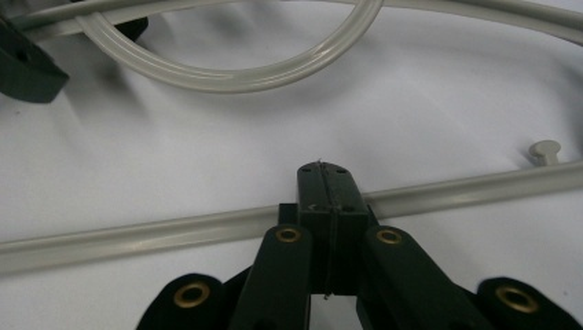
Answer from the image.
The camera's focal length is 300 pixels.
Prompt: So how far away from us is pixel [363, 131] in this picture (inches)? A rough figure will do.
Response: 5 inches

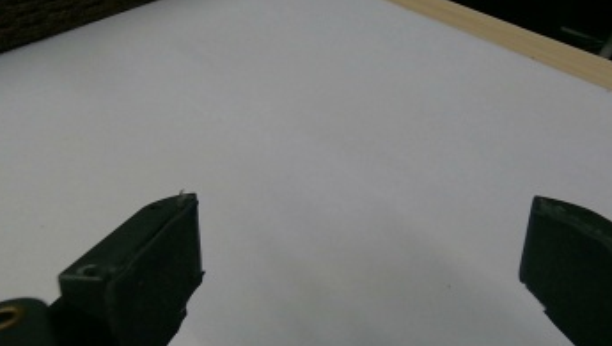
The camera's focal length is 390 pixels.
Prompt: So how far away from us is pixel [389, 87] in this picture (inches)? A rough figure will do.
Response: 12 inches

